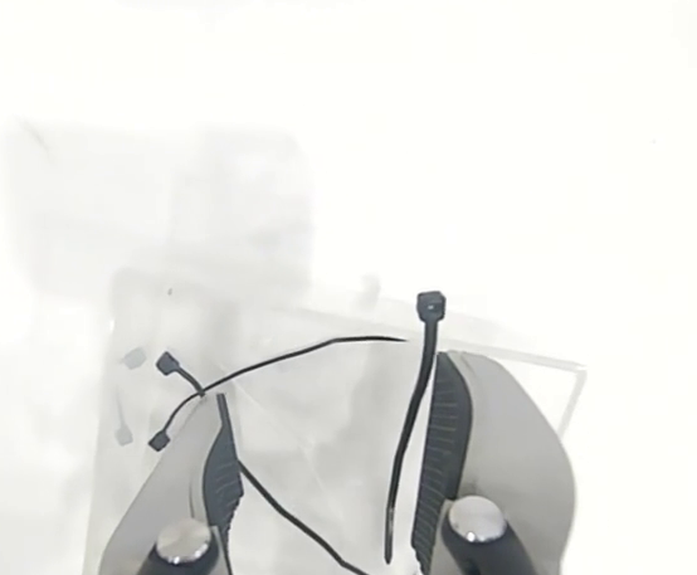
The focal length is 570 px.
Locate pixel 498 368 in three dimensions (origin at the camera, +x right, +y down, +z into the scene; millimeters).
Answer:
(28, 16, 104)

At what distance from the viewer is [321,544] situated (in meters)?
0.158

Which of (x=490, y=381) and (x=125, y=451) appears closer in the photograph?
(x=490, y=381)

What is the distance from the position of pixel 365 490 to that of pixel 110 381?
77 millimetres

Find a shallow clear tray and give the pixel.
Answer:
(566,379)

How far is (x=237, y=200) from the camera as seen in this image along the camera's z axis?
0.466 feet

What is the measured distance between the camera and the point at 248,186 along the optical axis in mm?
142

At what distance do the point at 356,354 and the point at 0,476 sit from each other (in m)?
0.103

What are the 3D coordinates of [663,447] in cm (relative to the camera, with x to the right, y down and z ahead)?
(9.7, 5.0, 16.8)

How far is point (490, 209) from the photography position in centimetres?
15.0

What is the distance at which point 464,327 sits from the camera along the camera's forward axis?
15.4cm

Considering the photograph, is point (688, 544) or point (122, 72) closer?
point (122, 72)

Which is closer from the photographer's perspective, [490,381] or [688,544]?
[490,381]

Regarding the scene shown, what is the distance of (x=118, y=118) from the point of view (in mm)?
136

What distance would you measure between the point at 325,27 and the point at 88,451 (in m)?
0.121

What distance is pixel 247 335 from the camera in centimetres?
14.7

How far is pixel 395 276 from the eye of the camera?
150 mm

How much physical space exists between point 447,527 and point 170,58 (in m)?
0.117
